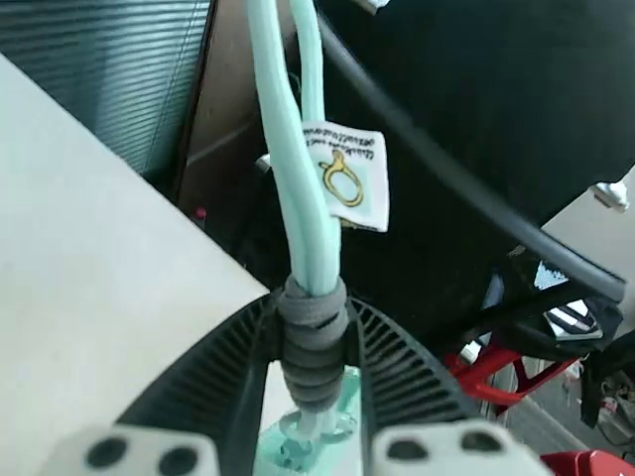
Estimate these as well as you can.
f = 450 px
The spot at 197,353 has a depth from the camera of 0.11 m.
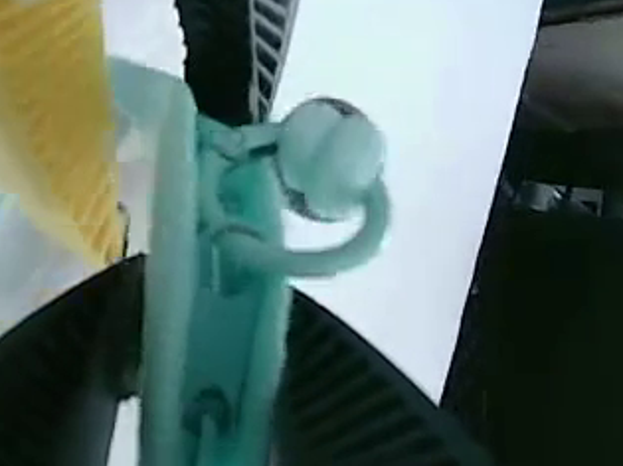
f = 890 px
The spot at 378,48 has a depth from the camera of 0.51 m.
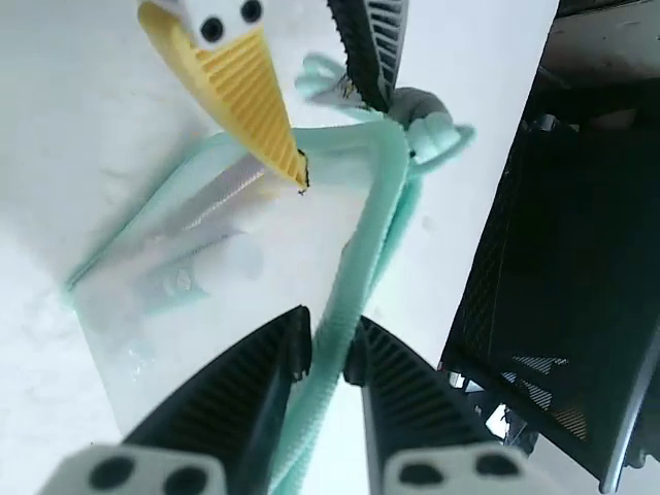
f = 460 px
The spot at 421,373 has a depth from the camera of 0.10 m.
